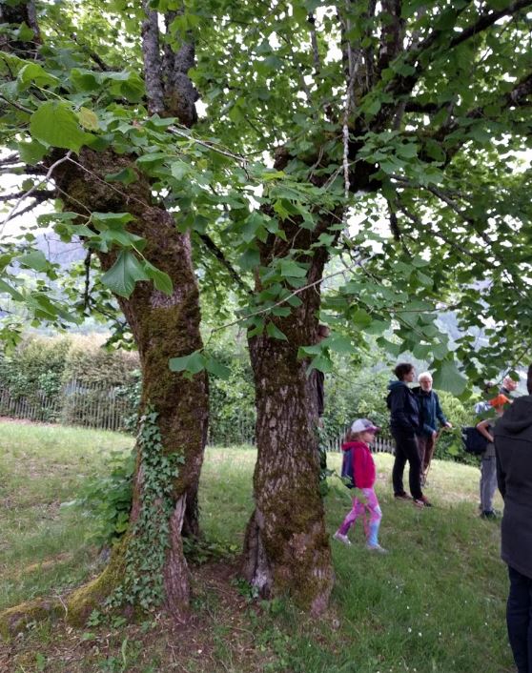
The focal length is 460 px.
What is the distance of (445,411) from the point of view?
44.4ft

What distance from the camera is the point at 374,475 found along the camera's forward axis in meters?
4.91

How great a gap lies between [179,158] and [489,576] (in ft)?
16.2

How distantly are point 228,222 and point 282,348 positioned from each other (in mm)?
2918

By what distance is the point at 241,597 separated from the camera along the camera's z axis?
11.1 feet

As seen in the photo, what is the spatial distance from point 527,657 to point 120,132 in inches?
145

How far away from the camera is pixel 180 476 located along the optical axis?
3199 mm

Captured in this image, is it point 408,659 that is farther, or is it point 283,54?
point 283,54

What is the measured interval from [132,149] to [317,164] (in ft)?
6.23

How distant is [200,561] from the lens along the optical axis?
144 inches

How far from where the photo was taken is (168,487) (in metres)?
3.14

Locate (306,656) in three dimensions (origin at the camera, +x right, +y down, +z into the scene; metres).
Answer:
(0.26, 2.04, 2.90)

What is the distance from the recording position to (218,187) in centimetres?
265

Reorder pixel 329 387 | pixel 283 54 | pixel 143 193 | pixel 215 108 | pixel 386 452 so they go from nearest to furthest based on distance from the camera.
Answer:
1. pixel 143 193
2. pixel 283 54
3. pixel 215 108
4. pixel 329 387
5. pixel 386 452

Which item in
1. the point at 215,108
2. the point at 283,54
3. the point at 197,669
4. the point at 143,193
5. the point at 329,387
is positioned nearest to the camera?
the point at 197,669

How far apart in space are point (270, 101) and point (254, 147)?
1350 mm

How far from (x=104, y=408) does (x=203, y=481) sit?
30.9 ft

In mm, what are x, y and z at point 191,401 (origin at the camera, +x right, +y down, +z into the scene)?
(-548, 478, 3340)

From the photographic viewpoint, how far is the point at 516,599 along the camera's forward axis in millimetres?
2830

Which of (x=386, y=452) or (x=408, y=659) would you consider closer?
(x=408, y=659)

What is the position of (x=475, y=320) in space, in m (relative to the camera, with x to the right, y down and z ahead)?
(1.88, -0.14, 4.11)

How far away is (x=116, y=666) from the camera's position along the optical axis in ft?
8.71

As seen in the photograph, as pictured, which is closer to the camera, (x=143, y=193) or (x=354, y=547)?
(x=143, y=193)
